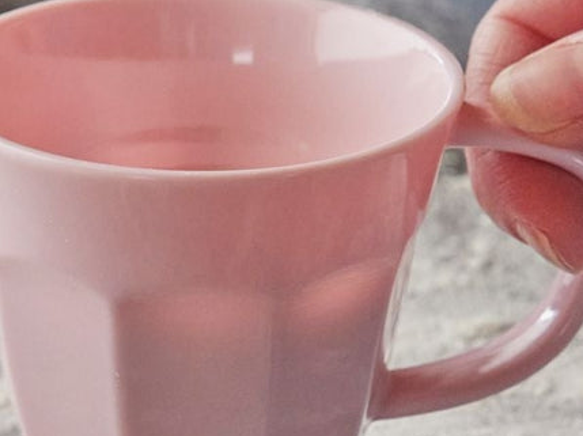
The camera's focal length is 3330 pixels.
Input: How about the pink jug handle near column 530, row 328, does it exceed 2 centimeters across? (Y/N)
Output: Y
Input: How far would I have to move to get from the pink ceramic milk jug near column 209, row 270 to the pink jug handle near column 530, row 328 in a straight line? Measure in centimetres.
Output: 7.0 centimeters
